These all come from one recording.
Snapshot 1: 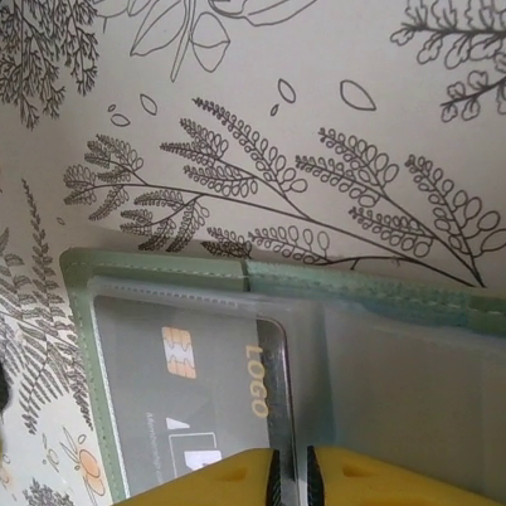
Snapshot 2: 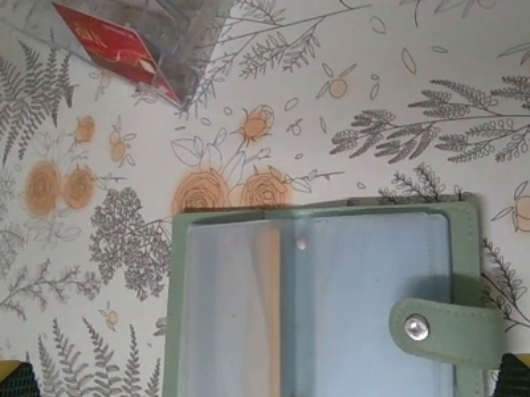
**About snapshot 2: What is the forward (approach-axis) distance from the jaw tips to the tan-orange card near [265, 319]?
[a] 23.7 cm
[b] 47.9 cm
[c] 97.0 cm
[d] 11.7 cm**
[d] 11.7 cm

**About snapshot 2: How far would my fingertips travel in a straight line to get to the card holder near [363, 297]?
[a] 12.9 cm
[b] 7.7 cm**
[a] 12.9 cm

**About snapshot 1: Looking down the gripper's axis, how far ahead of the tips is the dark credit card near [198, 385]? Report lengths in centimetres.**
1.7 cm.

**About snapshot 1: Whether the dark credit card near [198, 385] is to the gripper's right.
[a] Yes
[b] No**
[b] No

